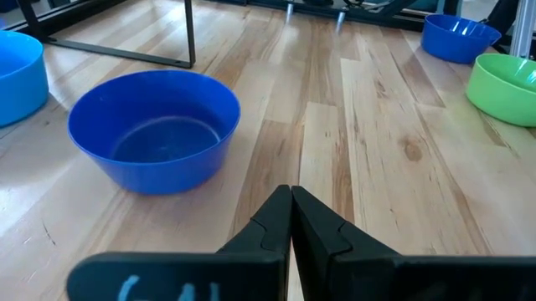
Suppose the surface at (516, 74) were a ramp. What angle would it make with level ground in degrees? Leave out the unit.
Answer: 66
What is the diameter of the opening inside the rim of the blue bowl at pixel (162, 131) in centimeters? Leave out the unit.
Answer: 10.9
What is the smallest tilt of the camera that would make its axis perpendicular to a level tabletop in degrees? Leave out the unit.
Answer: 47
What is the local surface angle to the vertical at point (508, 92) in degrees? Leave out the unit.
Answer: 15
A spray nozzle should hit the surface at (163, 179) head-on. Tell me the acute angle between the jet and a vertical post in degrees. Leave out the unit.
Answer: 76
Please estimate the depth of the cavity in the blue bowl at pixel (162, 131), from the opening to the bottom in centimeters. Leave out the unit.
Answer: 4.3
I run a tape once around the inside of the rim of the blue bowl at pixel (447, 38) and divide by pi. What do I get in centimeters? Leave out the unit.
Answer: 10.4
